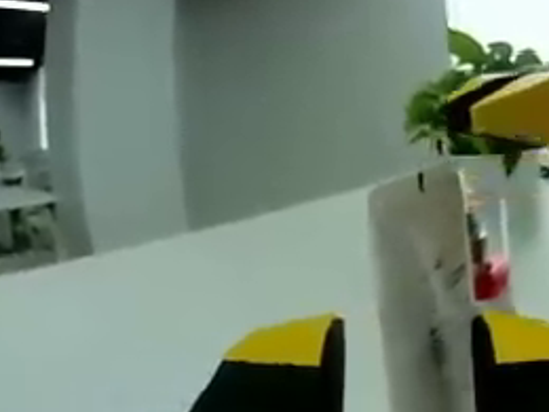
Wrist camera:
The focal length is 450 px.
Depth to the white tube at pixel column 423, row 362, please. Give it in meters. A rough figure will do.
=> approx. 0.12 meters
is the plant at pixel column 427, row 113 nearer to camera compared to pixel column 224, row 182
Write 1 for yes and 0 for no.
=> 1
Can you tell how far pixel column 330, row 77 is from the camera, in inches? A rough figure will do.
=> approx. 110 inches
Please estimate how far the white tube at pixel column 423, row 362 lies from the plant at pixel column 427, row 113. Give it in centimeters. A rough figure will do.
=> approx. 81 centimeters
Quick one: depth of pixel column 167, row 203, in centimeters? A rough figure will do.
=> approx. 283 centimeters
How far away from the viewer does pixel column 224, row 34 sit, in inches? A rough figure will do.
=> approx. 137 inches
